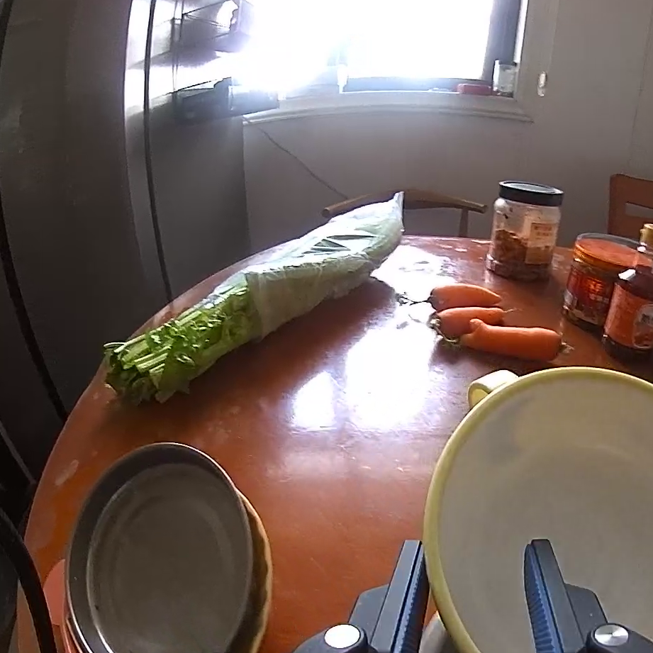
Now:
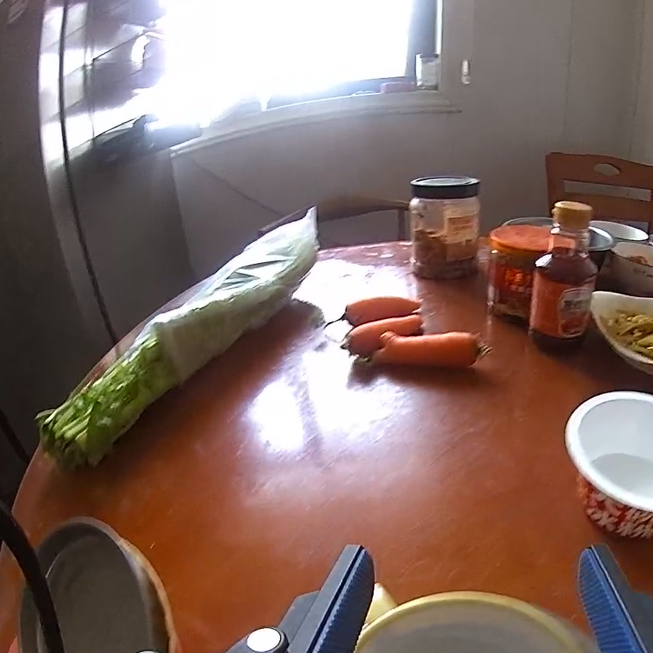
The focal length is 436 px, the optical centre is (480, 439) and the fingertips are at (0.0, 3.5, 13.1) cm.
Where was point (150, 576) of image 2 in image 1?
[251, 510]
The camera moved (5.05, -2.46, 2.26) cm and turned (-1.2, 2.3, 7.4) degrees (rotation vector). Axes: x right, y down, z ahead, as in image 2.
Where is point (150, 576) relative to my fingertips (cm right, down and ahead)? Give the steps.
Same point in image 1: (251, 510)
Lens distortion: too large to triangulate
Estimated depth ~ 17.2 cm
Right of the camera ~ -17.3 cm
Down from the camera ~ 7.1 cm
Offset = (right, down, depth) - fingertips = (-17.3, 7.1, 17.2) - (0.0, 3.5, 13.1) = (-17.3, 3.6, 4.1) cm
Between the fingers? no
